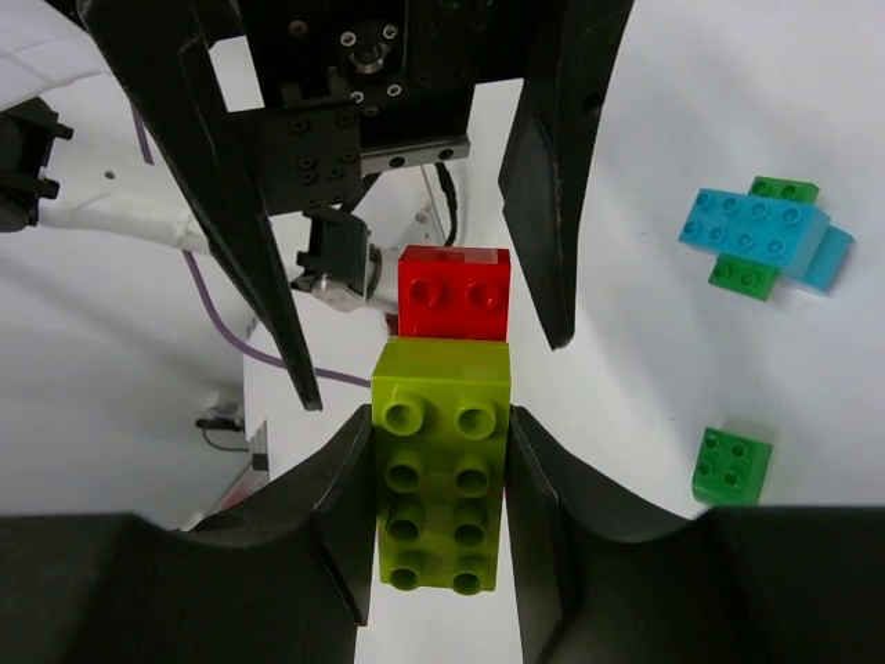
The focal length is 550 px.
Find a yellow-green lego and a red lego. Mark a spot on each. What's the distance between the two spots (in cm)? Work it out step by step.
Yellow-green lego: at (441, 476), depth ≈ 12.7 cm
Red lego: at (454, 293), depth ≈ 14.9 cm
Offset across the image ≈ 4.5 cm
Depth offset = 14.9 - 12.7 = 2.2 cm
Total distance = √(offset across the image² + depth offset²) = √(4.5² + 2.2²) = 5.0 cm
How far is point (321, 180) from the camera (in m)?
0.192
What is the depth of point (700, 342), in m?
0.352
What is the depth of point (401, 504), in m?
0.130
